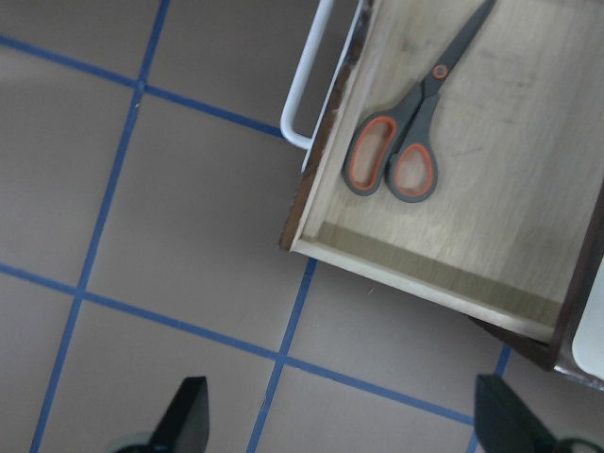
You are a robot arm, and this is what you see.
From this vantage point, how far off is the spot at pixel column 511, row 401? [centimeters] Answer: 11.8 cm
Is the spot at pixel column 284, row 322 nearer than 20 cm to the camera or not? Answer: No
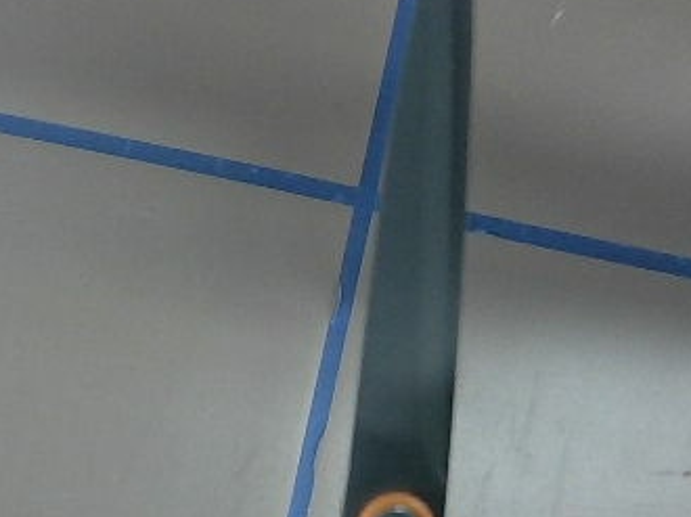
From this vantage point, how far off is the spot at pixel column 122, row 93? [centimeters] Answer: 48.4 cm
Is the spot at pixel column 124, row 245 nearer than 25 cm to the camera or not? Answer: No
